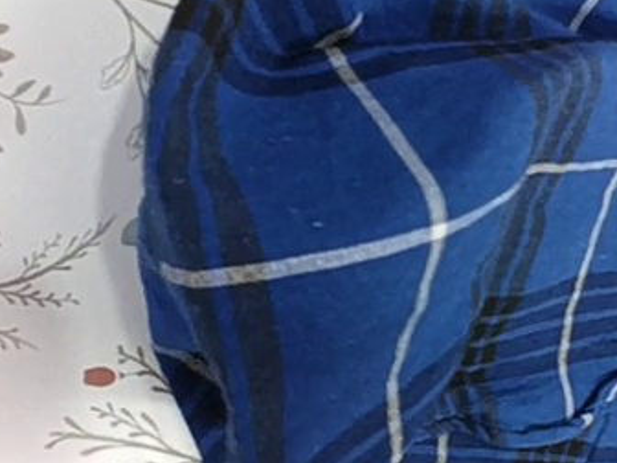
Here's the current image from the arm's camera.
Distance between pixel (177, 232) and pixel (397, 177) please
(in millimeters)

44

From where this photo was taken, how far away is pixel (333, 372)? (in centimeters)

11.7

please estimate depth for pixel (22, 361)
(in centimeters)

15.3

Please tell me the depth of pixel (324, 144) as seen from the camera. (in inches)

4.9

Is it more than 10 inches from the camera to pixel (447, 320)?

No

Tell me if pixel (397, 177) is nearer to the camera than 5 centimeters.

No

